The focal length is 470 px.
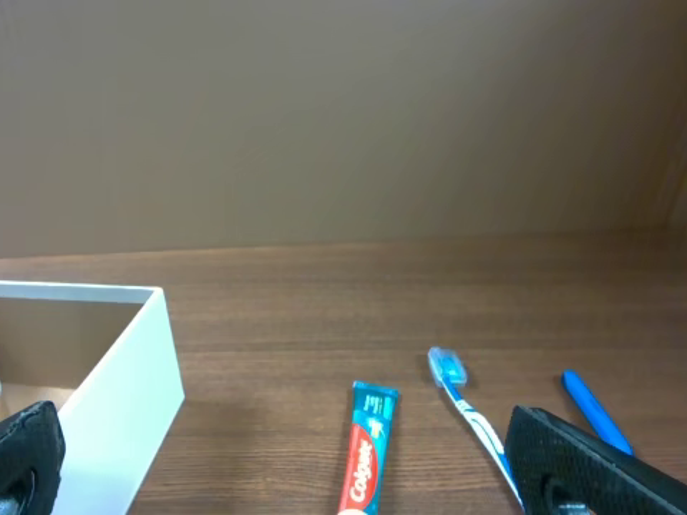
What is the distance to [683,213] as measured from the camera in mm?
679

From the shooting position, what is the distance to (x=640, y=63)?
1.891 ft

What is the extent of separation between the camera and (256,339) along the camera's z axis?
432 mm

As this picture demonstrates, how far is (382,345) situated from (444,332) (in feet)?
0.20

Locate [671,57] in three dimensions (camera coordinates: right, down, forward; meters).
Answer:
(0.381, -0.233, 0.579)

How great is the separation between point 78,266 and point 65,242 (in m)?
0.05

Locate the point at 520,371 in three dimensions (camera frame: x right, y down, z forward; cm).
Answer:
(14.5, 9.4, 40.1)

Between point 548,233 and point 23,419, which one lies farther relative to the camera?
point 548,233

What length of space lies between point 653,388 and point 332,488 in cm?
26.7

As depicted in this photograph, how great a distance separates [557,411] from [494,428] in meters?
0.05

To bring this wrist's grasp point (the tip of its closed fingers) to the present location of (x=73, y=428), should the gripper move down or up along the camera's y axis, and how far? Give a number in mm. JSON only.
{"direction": "down", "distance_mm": 49}

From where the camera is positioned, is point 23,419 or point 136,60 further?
point 136,60

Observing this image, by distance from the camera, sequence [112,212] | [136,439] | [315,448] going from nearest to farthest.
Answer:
[136,439] → [315,448] → [112,212]

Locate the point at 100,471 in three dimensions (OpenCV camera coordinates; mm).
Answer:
(-131, 116, 237)

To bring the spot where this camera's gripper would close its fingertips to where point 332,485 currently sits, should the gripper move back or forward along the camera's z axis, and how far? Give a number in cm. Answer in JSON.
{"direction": "forward", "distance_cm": 20.0}

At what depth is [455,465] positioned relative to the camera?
1.024 feet

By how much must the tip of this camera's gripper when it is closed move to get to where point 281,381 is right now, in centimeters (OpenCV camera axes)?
(-4.2, 6.8, 28.7)

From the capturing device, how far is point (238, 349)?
1.372 ft

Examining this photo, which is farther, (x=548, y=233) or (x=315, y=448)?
(x=548, y=233)

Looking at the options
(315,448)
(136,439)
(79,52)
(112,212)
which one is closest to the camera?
(136,439)

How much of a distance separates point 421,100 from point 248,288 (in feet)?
0.99

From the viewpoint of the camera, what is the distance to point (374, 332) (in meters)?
0.45

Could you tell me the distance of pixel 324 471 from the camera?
30.4 cm

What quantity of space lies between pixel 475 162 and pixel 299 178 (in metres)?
0.23

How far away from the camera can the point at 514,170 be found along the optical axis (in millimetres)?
620

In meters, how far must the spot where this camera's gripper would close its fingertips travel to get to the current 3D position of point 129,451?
0.23

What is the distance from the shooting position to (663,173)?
2.126ft
